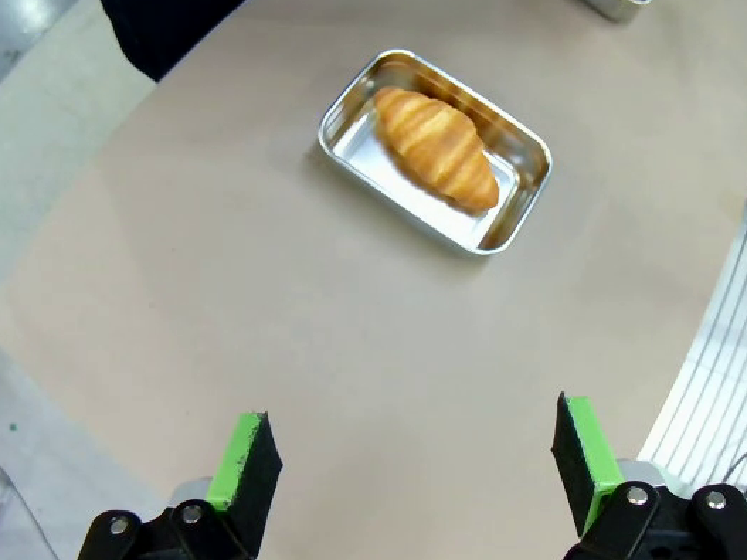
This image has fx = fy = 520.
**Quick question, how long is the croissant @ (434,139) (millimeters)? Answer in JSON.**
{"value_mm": 146}

